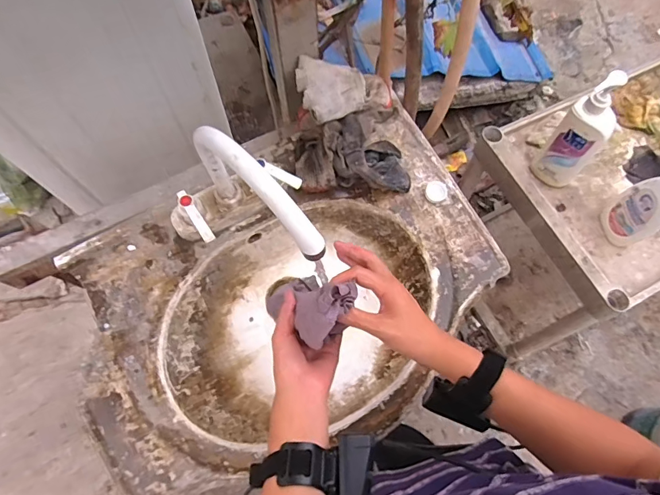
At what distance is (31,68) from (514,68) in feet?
4.696

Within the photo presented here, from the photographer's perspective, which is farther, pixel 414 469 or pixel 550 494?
pixel 414 469

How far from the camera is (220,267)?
0.642 m

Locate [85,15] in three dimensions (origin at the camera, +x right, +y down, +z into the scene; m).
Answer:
(-0.361, -0.344, 0.677)

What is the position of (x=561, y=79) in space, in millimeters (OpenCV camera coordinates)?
(910, -658, 1648)

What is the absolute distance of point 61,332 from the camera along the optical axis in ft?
4.232

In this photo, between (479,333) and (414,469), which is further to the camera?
(479,333)

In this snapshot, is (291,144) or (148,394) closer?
(148,394)

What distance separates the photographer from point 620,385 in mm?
1254

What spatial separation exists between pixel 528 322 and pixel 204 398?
1.040 meters

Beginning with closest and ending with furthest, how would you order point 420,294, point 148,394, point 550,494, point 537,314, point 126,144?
1. point 550,494
2. point 148,394
3. point 420,294
4. point 126,144
5. point 537,314

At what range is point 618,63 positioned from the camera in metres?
1.644

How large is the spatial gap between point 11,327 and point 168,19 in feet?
3.652

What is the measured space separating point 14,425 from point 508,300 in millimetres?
1436

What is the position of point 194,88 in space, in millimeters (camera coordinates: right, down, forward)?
(-262, -311, 873)

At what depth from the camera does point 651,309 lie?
52.06 inches

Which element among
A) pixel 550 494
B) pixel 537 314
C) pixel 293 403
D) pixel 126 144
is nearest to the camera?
pixel 550 494

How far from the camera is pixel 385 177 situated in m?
0.620

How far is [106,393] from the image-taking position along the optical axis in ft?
1.847

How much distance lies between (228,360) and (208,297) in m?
0.102

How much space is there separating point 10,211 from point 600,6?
234.5 centimetres

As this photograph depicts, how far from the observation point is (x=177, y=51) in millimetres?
785

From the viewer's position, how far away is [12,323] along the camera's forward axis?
1.364m
